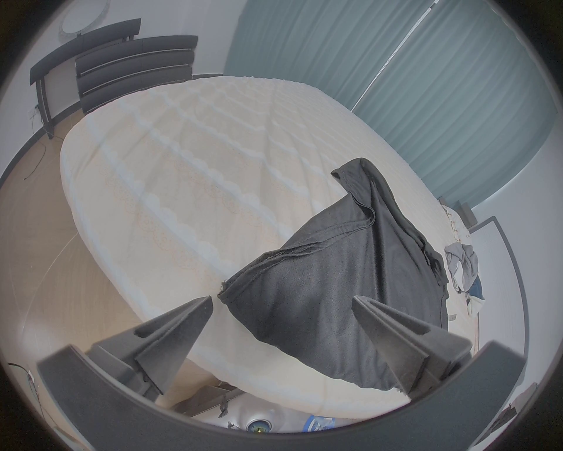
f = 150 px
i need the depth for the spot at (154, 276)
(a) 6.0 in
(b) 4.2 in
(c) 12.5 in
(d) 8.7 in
b
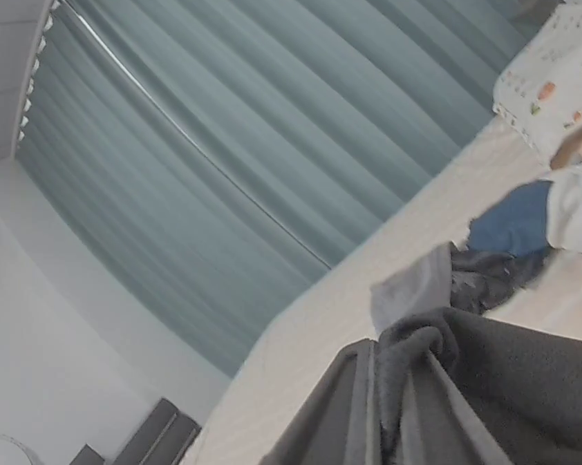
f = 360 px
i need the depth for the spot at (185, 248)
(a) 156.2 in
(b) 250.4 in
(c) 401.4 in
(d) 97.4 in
d
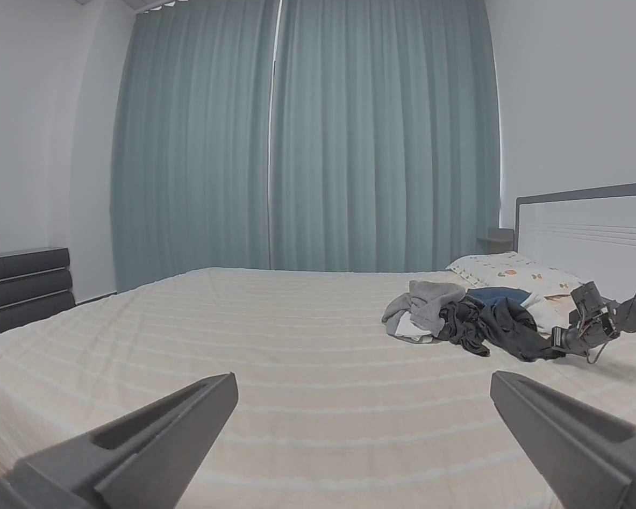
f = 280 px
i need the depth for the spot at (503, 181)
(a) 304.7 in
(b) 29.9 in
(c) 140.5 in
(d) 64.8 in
d
